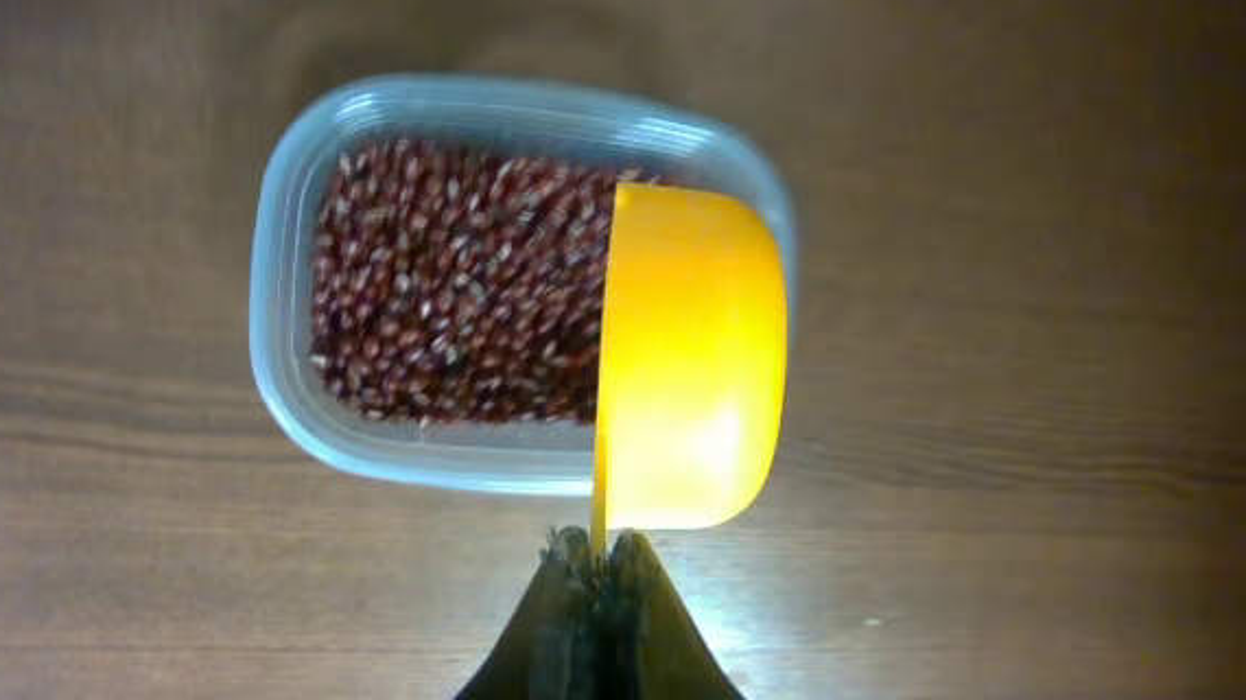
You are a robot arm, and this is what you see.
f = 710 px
The physical length of the yellow scoop at (x=691, y=372) comes to roughly 1.9in.
